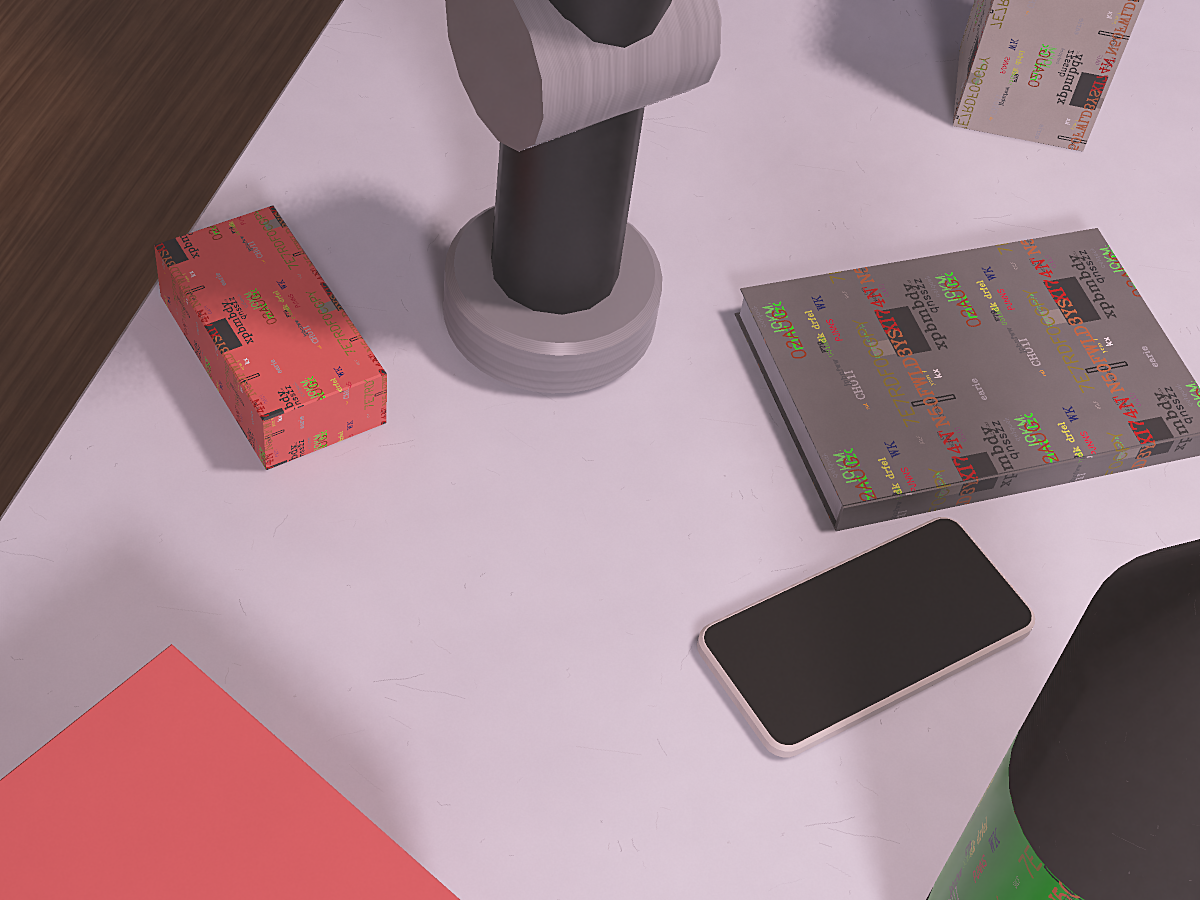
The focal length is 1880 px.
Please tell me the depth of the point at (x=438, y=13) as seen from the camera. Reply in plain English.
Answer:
1037 mm from the camera.
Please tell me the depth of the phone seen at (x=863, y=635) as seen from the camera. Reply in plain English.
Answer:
It's about 801 mm away.
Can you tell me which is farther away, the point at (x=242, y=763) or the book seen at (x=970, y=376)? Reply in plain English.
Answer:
The book seen at (x=970, y=376) is the farther one.
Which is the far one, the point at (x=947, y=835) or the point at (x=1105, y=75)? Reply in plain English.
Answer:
The point at (x=1105, y=75) sits farther back.
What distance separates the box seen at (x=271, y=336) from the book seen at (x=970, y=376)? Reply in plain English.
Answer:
It comes to 325 mm.
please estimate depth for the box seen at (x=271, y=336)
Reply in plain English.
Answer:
That's 834 mm.
